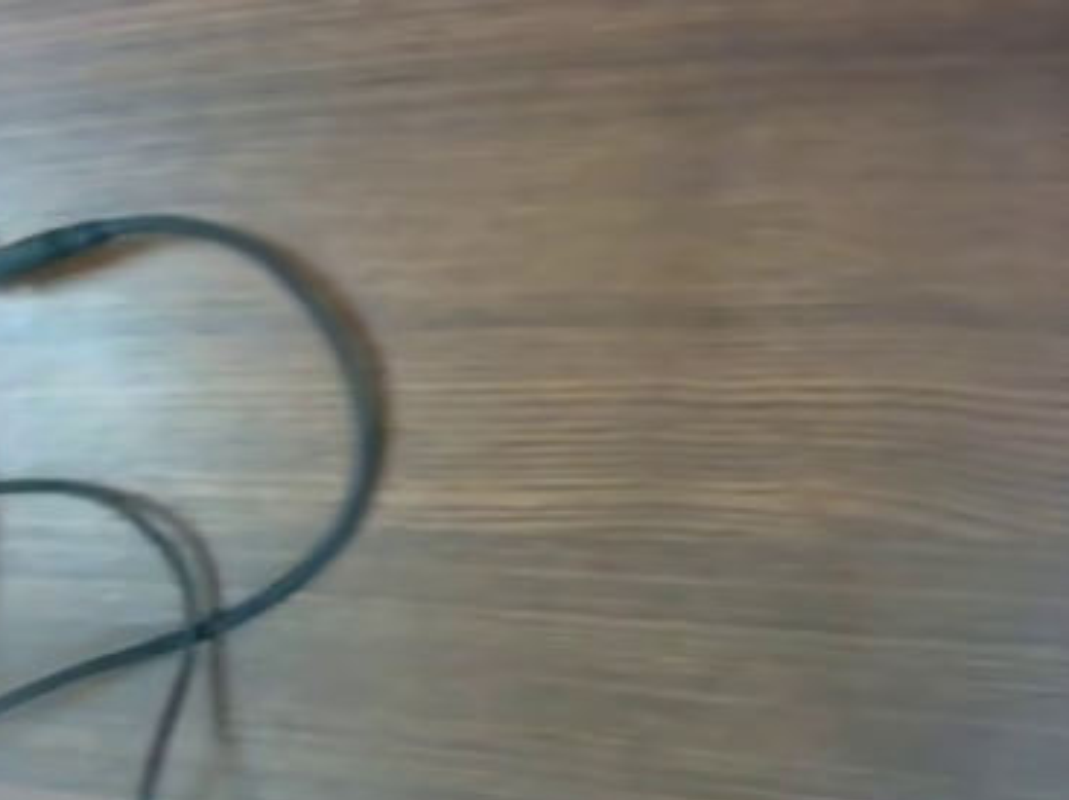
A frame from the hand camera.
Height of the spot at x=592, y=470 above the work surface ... 0 mm
